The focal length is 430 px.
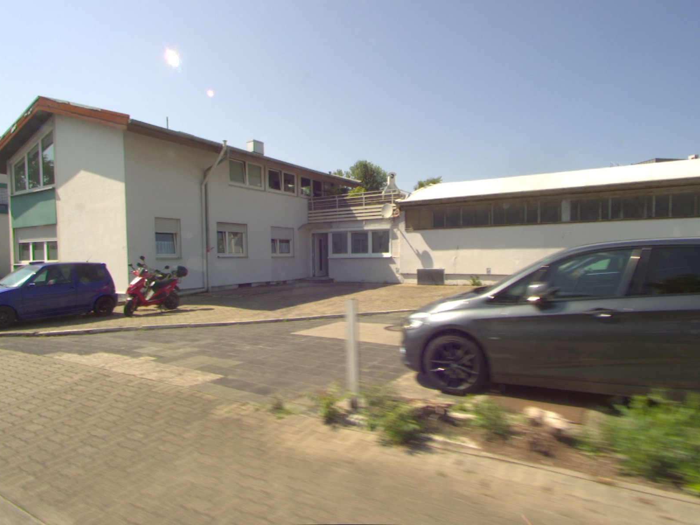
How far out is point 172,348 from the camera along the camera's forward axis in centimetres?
677

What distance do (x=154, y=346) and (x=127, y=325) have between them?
9.06ft

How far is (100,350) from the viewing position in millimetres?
6729

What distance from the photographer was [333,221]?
69.5 feet

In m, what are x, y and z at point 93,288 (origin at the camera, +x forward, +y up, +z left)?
(10.77, -0.65, 6.48)

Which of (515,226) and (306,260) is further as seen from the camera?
(306,260)

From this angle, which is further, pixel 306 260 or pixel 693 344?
pixel 306 260

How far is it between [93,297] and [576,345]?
10936mm

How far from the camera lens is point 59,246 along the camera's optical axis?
1564 centimetres

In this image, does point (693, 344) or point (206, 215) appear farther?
point (206, 215)

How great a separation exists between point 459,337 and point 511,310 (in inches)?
23.4

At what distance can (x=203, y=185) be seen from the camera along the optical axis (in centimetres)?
1605

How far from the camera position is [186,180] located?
15.4 meters

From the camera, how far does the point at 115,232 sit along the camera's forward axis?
13.9m

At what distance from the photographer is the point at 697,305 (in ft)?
11.7

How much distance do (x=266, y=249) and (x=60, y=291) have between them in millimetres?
9591

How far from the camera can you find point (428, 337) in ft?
15.3

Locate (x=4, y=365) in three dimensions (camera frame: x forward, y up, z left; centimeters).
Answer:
(587, -137, 479)

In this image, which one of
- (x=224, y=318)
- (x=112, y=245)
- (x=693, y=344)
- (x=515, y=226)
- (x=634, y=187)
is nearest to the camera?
(x=693, y=344)

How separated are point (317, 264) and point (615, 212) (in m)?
13.1

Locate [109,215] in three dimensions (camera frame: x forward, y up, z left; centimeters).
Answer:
(1410, 148, 796)

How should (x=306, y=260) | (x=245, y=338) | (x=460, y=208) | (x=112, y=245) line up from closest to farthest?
(x=245, y=338)
(x=112, y=245)
(x=460, y=208)
(x=306, y=260)

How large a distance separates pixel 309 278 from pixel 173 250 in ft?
24.0
